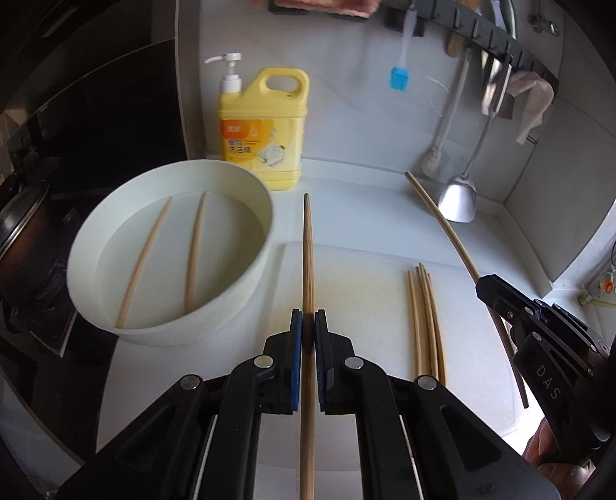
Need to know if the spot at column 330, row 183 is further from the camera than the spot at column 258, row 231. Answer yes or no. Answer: Yes.
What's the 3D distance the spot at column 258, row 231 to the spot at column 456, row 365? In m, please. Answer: 0.308
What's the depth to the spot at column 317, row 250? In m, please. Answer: 0.317
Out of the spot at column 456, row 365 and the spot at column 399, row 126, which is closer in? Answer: spot at column 456, row 365
